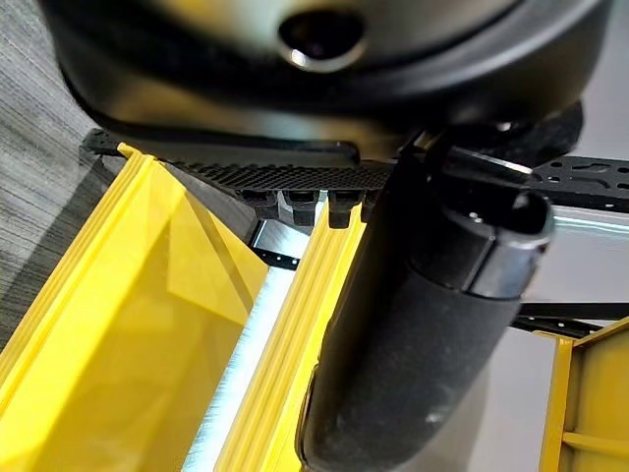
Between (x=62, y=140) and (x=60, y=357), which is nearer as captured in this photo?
(x=60, y=357)

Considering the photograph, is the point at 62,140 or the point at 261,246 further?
the point at 261,246

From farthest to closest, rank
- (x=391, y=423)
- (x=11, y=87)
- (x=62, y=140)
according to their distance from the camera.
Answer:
(x=62, y=140), (x=11, y=87), (x=391, y=423)

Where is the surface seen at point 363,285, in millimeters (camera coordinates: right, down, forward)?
(8, 9, 67)

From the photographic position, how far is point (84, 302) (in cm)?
42.2

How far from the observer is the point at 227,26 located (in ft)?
0.139

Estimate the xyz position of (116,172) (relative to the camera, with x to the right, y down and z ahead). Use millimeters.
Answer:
(-433, -153, 610)

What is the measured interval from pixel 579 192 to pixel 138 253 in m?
0.590

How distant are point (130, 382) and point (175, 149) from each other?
0.595m

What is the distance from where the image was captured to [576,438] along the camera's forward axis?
40.0 centimetres

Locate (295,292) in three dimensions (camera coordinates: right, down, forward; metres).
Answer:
(-0.035, 0.048, 0.315)

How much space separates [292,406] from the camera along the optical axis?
276 millimetres

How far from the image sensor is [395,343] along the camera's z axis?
6.5 centimetres

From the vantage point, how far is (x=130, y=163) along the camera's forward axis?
46.8 cm

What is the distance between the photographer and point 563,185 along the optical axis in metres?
0.316

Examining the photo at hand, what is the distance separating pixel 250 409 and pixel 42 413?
34.7cm

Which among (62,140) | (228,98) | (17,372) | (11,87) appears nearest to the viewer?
(228,98)

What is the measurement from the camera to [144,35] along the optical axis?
0.043 meters

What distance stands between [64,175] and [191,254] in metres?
0.263

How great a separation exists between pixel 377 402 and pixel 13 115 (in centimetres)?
69.7

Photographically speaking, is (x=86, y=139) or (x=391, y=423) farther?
(x=86, y=139)

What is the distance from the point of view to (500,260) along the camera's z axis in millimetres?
56

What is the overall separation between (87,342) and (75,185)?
0.306 metres
